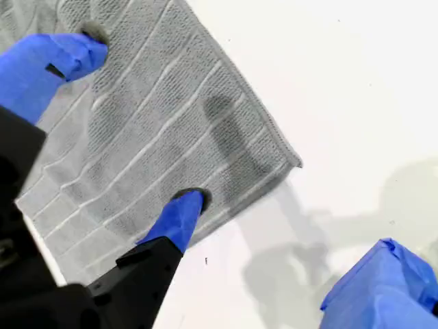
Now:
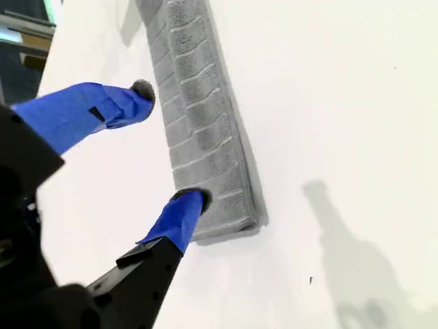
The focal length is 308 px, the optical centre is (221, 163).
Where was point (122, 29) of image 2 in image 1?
out of view
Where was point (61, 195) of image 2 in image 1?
out of view
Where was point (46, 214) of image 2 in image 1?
out of view
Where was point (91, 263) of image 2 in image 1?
out of view
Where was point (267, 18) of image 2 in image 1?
out of view
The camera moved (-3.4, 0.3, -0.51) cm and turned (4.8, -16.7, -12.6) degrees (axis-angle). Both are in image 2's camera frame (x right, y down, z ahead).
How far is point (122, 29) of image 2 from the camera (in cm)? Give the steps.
In image 1: out of view, so can't triangulate
Depth: about 51.9 cm
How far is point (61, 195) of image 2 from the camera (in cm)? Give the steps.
In image 1: out of view, so can't triangulate
Depth: about 75.7 cm
